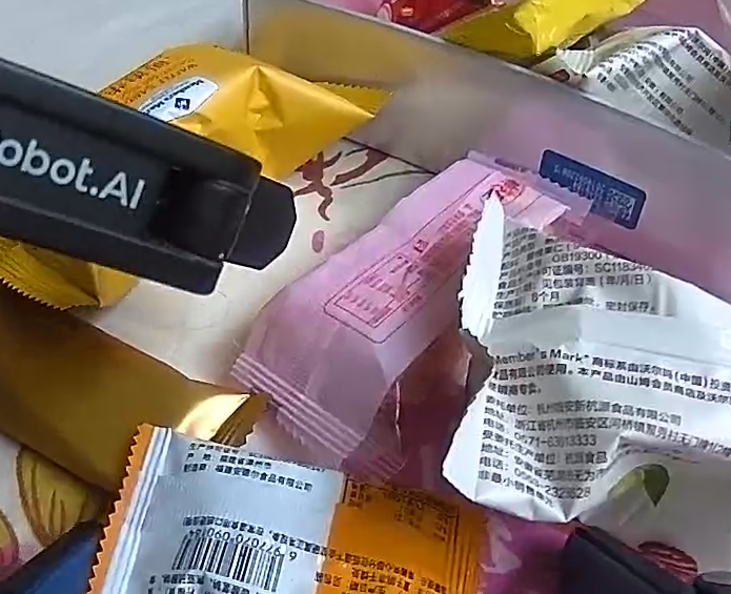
Question: Distance of the point at (425, 404) from the lens in meters? Roughly is fine.
Answer: Roughly 0.16 m.

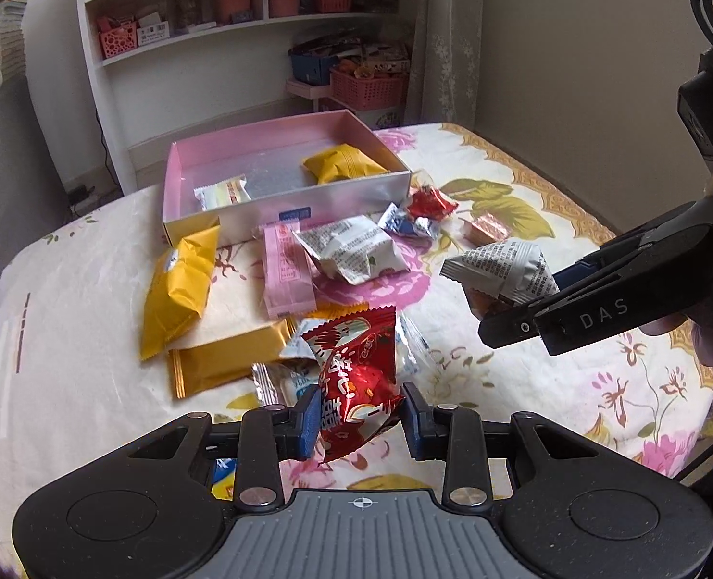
Question: Distance of the point at (179, 23) from the lens in meters? Roughly is fine.
Answer: Roughly 0.73 m.

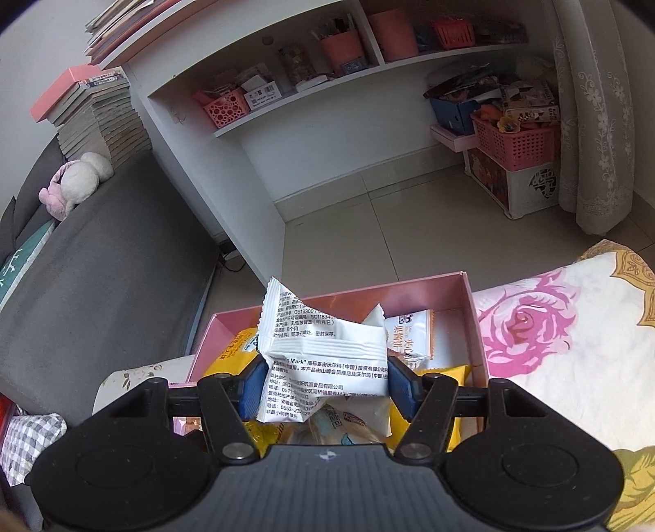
Question: Distance of the point at (359, 208) from the lens in meters? Roughly is fine.
Answer: Roughly 1.01 m.

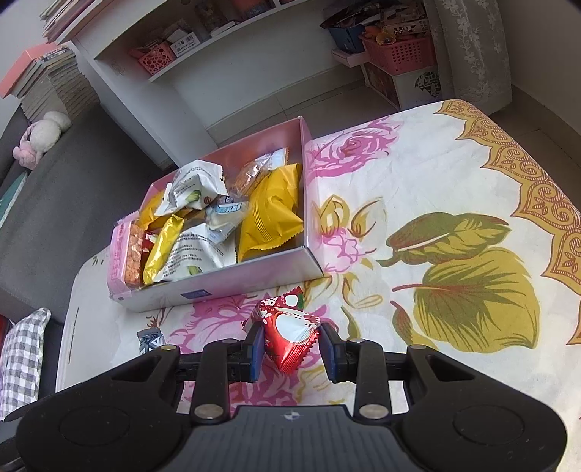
Question: Distance of the point at (477, 206) from the lens in meters? Roughly is fine.
Answer: Roughly 0.21 m.

